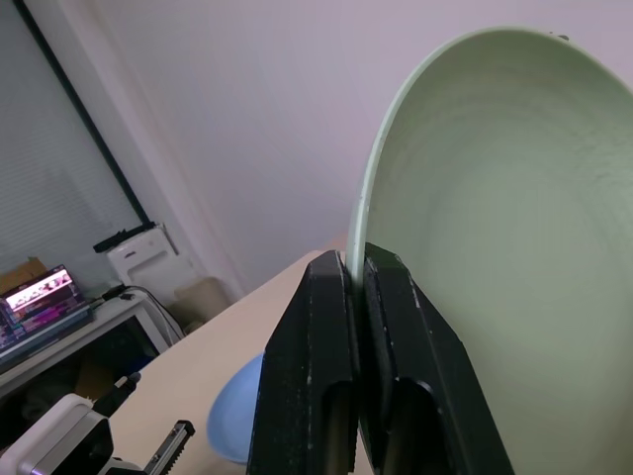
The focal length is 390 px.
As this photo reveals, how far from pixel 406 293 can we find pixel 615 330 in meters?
0.130

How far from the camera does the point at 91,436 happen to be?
0.695 ft

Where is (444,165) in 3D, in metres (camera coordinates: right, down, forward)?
(0.045, -0.024, 0.130)

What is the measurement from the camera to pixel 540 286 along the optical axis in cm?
14.3

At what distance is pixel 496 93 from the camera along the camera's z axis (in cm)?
13.7

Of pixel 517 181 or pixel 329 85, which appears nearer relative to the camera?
pixel 517 181

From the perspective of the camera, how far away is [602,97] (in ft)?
0.498

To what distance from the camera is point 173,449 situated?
259mm

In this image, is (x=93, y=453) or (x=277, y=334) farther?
(x=93, y=453)

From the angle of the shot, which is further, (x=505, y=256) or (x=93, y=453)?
(x=93, y=453)

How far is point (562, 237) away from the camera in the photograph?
0.506 ft

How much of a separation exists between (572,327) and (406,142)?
9.5 cm

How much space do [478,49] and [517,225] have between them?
0.210 feet

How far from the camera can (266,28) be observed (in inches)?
35.26

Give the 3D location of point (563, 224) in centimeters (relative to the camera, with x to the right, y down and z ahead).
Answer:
(10.2, -0.6, 15.6)

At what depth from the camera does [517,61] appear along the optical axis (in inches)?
5.30

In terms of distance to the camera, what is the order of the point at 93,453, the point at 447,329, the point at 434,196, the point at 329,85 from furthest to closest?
the point at 329,85
the point at 93,453
the point at 434,196
the point at 447,329

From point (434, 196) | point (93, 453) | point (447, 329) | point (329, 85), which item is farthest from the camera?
point (329, 85)

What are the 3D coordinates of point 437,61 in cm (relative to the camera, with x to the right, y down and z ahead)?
(3.6, -5.0, 11.0)

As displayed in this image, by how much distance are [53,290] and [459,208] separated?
1.723 m

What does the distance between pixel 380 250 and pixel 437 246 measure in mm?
48

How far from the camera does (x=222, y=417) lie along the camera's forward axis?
0.434 metres

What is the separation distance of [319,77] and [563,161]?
773mm
